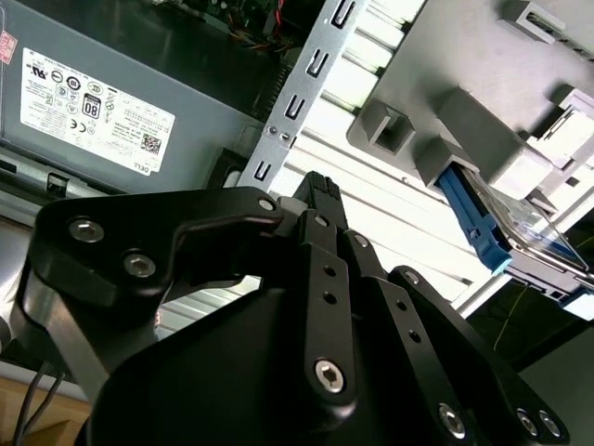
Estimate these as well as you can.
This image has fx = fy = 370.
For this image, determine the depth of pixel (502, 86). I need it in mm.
Close to 320mm.
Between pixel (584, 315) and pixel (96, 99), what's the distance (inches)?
Around 13.5in.
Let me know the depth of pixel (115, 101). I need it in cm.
The camera is 19.1cm from pixel (115, 101).
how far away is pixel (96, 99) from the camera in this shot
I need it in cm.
19.1cm.
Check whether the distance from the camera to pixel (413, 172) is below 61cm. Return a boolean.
true
